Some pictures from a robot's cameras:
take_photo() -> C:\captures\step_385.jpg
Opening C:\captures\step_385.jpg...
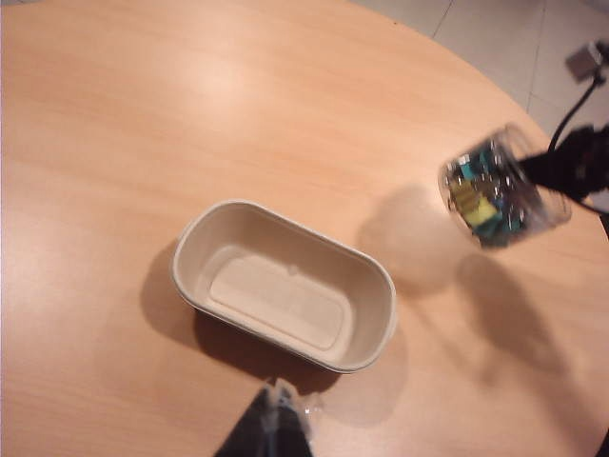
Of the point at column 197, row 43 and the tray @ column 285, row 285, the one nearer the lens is the tray @ column 285, row 285.
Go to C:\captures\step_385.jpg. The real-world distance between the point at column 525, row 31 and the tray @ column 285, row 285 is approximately 294.5 cm.
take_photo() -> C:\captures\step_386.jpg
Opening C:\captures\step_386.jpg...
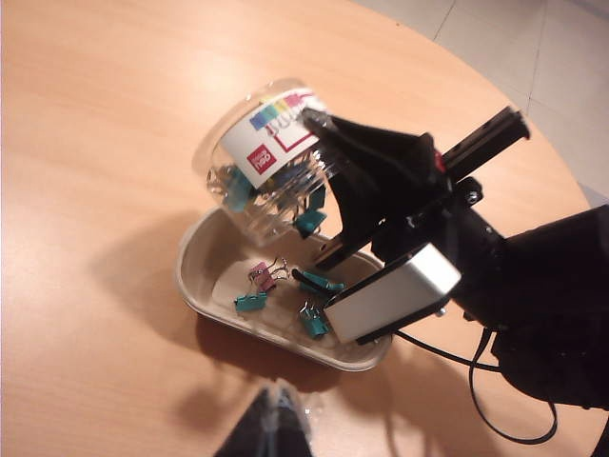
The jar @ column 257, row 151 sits 25.3 cm from the camera.
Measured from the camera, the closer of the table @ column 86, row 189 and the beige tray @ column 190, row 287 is the beige tray.
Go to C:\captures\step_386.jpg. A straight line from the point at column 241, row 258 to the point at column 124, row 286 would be 10.3 cm long.
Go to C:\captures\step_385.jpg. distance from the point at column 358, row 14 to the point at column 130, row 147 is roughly 48.7 cm
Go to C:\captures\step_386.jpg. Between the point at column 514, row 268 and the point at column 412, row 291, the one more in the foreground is the point at column 412, row 291.
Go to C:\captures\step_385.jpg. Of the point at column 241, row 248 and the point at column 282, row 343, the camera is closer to the point at column 282, row 343.
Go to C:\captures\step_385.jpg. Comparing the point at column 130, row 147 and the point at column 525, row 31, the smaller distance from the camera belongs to the point at column 130, row 147.
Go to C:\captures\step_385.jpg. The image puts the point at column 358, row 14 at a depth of 74.8 cm.
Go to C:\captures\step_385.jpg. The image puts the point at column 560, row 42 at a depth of 273.4 cm.
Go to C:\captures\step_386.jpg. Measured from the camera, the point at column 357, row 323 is 22.2 cm away.
